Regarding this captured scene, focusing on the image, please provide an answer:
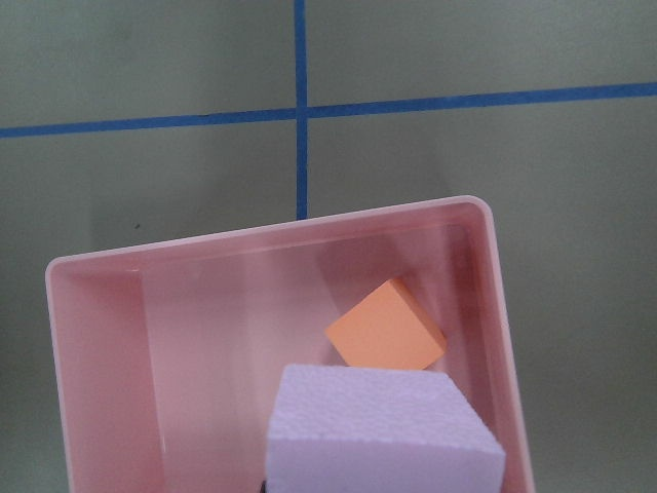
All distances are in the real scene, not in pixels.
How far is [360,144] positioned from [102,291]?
25.4 cm

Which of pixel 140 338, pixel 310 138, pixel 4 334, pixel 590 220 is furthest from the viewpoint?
pixel 4 334

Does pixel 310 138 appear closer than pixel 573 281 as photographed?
No

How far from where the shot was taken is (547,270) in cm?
36.1

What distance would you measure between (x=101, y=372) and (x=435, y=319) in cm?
28.0

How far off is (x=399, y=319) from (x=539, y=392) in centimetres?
13.5

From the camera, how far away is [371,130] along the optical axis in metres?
0.40

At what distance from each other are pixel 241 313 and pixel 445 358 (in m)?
0.18

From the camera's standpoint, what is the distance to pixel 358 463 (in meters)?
0.10

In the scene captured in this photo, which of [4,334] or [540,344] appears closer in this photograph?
[540,344]

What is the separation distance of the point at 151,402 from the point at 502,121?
1.292 ft

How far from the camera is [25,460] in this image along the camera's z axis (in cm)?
48.7

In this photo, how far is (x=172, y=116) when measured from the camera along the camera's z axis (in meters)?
0.44

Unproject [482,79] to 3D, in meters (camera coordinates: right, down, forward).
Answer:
(0.121, -0.130, 0.372)

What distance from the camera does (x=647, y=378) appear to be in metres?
0.35

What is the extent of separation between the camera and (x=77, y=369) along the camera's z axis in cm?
37.3

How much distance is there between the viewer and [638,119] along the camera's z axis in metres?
0.35

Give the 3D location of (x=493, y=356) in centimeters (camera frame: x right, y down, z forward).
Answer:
(12.4, 8.4, 35.7)

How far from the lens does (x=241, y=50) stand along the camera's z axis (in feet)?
1.39

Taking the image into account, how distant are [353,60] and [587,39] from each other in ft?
0.59

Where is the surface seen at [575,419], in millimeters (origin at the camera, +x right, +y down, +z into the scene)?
(187, 132, 358)

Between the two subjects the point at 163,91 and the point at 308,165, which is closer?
the point at 308,165

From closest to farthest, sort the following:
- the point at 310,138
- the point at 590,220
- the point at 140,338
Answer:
1. the point at 590,220
2. the point at 310,138
3. the point at 140,338
